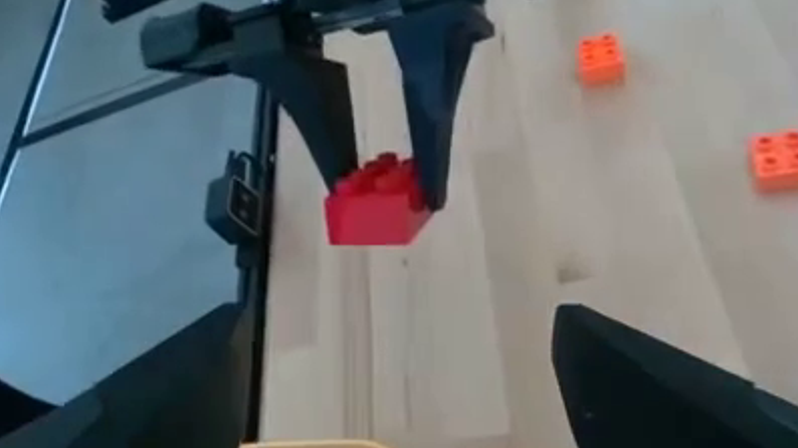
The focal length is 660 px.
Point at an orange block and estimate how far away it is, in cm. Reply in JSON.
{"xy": [784, 167], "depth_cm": 41.3}
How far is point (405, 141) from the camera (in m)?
0.586
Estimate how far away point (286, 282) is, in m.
0.565
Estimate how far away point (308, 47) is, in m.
0.273
